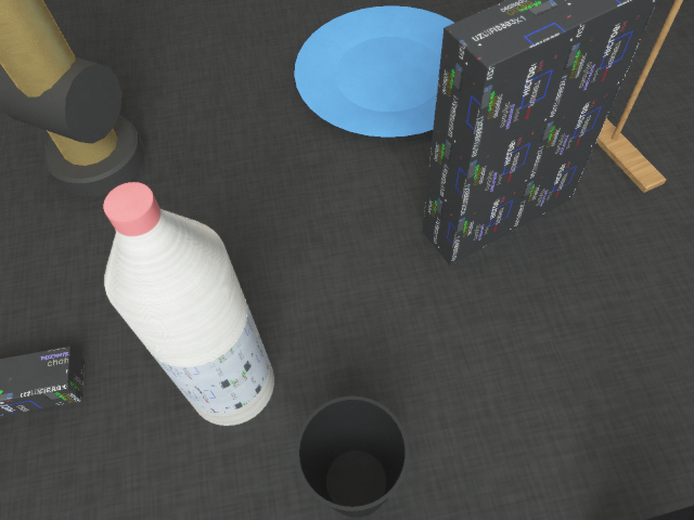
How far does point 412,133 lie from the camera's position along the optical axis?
78.8 centimetres

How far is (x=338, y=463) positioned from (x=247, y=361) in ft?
0.47

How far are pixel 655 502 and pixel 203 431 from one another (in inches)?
16.89

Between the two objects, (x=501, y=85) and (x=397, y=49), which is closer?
(x=501, y=85)

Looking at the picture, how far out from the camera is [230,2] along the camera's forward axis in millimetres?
971

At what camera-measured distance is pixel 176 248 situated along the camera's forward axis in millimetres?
400

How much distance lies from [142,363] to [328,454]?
0.749 ft

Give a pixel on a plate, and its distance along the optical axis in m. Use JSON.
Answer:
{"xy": [374, 70], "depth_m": 0.869}

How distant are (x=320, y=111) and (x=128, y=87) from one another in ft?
0.94

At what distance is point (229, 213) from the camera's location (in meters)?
0.75

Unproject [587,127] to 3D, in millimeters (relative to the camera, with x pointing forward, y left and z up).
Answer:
(619, -241, 133)

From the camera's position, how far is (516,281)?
68.7 centimetres

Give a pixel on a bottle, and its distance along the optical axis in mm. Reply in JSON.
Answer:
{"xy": [187, 306], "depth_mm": 416}

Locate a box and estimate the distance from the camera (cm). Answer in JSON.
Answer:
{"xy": [522, 112], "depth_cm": 53.1}

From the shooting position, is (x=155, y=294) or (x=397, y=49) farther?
(x=397, y=49)

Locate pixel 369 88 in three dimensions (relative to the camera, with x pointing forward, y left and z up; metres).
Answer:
(0.851, -0.031, 0.237)

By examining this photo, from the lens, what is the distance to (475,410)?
2.009ft

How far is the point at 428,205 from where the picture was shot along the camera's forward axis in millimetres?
672

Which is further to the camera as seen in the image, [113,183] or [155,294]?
[113,183]

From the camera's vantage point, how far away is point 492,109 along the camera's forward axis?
1.655 feet
